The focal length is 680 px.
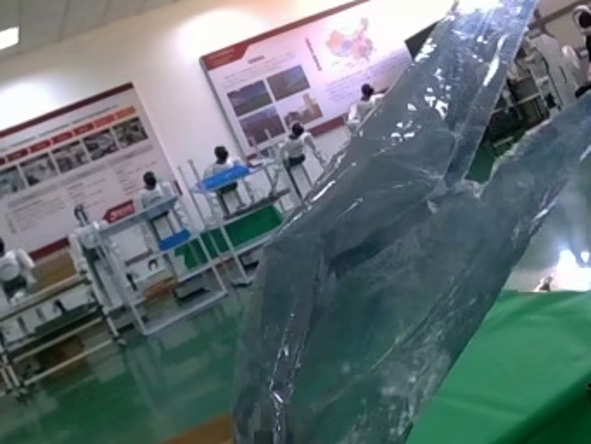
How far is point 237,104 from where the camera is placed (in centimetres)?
809.3

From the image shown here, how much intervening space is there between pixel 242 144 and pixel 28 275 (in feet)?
9.455

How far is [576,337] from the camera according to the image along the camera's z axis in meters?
1.082

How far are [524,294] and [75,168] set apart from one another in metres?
6.836

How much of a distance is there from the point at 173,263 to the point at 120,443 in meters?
2.897

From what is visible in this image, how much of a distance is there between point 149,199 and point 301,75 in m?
2.554

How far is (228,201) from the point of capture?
23.867 feet

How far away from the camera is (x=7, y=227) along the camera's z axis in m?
7.157

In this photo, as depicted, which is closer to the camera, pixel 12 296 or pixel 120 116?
pixel 12 296

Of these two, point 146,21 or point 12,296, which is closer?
point 12,296

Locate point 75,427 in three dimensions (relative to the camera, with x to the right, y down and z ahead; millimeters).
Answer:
(-1570, 1464, 4752)

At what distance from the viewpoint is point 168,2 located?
7989 mm

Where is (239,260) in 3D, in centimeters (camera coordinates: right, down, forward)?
(-58.3, 38.7, 695.1)

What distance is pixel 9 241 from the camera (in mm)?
7145

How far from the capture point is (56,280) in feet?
22.012

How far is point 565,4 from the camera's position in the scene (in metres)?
8.157
